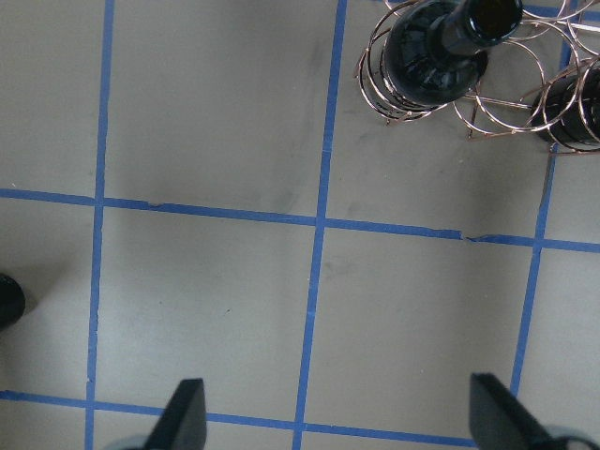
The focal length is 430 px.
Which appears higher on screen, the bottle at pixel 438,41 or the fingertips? In the picture, the bottle at pixel 438,41 appears higher than the fingertips.
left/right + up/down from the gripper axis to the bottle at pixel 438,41 Shift 6.9 centimetres right and 15.9 centimetres up.
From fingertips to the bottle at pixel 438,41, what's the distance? It's 20.6 centimetres.
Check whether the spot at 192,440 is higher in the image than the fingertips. No.
